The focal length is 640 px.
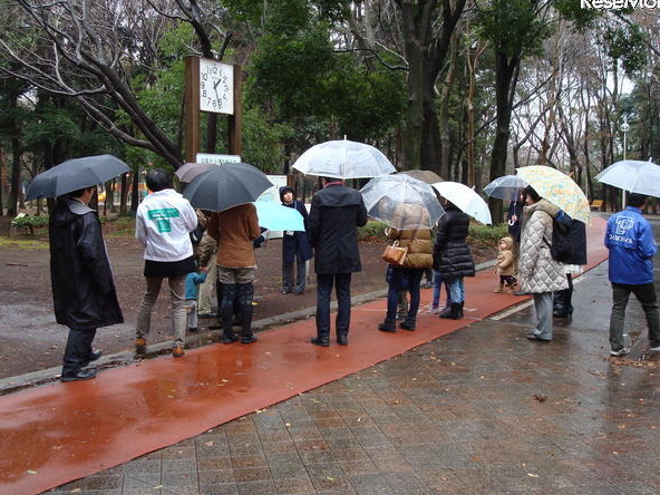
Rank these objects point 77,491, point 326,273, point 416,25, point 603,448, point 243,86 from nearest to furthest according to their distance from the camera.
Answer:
point 77,491
point 603,448
point 326,273
point 416,25
point 243,86

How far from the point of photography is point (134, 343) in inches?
273

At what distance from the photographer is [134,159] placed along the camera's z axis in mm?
25168

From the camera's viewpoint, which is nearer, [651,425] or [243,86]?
[651,425]

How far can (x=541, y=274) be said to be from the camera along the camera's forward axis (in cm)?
735

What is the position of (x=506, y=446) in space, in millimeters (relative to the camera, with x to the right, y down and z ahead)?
(1228, 1383, 4446)

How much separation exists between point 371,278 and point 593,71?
34.1 meters

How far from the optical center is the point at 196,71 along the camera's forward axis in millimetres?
8840

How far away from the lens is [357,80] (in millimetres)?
17048

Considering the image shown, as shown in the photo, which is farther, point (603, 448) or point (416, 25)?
point (416, 25)

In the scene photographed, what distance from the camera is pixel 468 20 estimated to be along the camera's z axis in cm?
2276

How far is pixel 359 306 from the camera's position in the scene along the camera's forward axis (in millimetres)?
9714

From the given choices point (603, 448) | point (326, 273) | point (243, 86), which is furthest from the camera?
point (243, 86)

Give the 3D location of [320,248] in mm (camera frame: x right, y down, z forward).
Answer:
(-103, 6, 6906)

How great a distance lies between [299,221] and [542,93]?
29961 mm

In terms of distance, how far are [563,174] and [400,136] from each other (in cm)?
1925

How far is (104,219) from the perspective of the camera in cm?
2910

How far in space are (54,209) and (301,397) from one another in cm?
272

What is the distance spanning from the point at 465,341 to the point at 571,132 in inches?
1664

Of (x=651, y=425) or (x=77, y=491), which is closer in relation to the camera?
(x=77, y=491)

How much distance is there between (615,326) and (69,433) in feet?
17.9

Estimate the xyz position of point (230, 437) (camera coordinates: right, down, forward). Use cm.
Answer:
(-70, 134, 449)

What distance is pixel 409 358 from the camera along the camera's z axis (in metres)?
6.73
